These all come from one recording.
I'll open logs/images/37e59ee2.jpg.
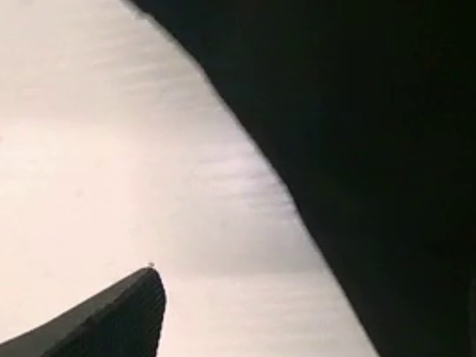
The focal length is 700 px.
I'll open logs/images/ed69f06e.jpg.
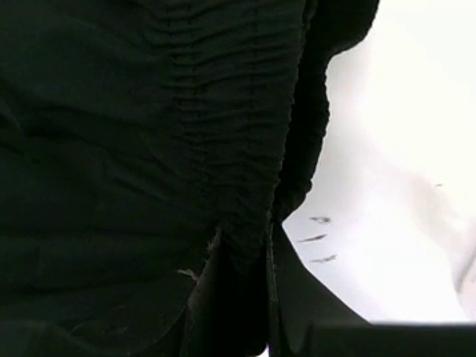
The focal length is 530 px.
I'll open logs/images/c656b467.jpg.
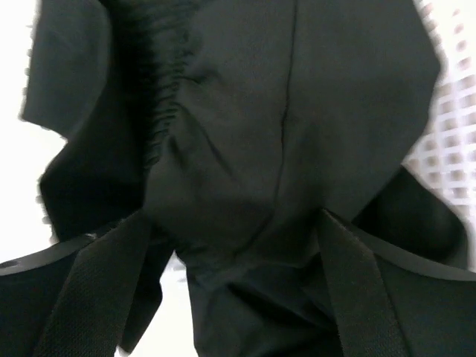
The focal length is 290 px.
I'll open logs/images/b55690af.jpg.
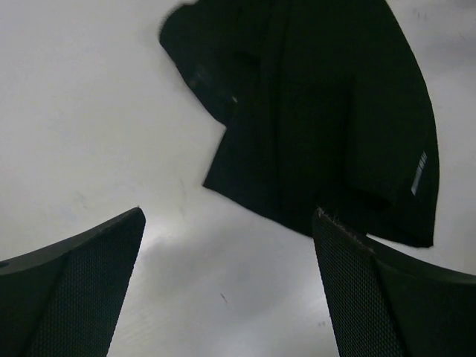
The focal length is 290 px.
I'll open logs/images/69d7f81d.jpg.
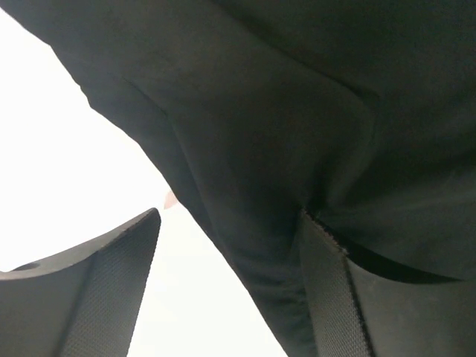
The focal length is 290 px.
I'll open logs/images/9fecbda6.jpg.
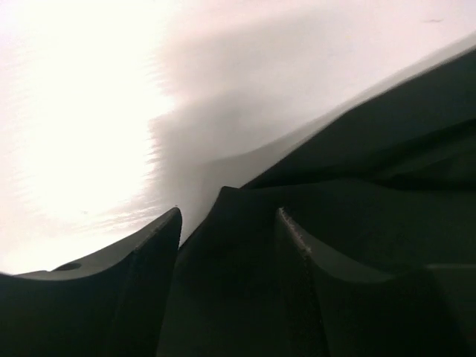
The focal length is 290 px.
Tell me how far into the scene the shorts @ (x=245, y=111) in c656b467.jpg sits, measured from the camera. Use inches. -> ~4.9 inches
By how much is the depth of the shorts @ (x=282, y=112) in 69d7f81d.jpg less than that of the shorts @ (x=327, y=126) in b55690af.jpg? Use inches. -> 9.6 inches
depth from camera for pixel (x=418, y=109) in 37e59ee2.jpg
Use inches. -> ~6.6 inches
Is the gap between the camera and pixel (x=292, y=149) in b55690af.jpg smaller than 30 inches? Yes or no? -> yes
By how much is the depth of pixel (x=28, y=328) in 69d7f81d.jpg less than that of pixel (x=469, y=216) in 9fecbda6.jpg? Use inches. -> 4.6 inches
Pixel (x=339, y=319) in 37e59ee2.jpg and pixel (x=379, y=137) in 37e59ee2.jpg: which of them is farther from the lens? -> pixel (x=339, y=319) in 37e59ee2.jpg
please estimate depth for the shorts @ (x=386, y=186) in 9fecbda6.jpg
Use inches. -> ~6.9 inches
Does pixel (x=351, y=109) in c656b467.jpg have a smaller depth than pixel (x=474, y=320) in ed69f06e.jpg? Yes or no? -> yes
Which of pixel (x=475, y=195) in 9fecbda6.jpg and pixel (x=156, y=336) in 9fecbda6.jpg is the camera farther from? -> pixel (x=475, y=195) in 9fecbda6.jpg
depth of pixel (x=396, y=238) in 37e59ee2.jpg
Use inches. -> ~7.3 inches
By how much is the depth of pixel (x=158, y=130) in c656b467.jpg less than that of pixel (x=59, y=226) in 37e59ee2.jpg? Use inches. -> 3.3 inches
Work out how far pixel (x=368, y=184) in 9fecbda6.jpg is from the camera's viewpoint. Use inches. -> ~6.7 inches
